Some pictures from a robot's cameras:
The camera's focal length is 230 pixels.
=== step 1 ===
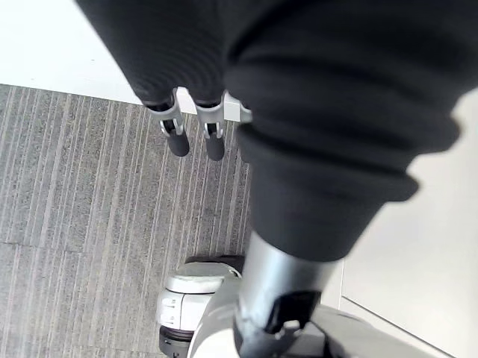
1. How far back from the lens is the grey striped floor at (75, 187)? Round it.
49 cm
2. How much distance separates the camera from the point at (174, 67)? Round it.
8 cm
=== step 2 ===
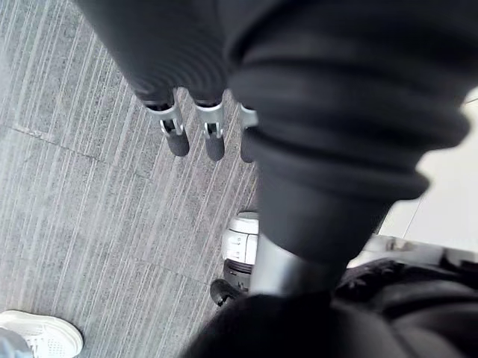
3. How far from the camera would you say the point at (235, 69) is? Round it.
6 cm
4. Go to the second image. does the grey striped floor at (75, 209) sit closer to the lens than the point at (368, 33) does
no
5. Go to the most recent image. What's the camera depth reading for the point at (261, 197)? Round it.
7 cm
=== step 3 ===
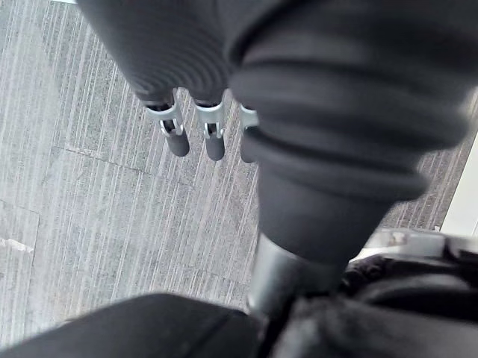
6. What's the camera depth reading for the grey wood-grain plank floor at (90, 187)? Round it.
56 cm
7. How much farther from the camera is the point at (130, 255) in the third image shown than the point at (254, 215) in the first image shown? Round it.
50 cm
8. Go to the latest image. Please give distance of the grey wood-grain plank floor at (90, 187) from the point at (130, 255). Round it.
20 cm
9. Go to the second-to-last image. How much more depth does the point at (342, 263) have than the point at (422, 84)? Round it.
2 cm
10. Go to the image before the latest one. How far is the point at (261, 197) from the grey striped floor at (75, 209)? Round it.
63 cm
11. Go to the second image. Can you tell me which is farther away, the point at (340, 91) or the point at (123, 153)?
the point at (123, 153)
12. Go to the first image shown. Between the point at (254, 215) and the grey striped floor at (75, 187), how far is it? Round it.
57 cm
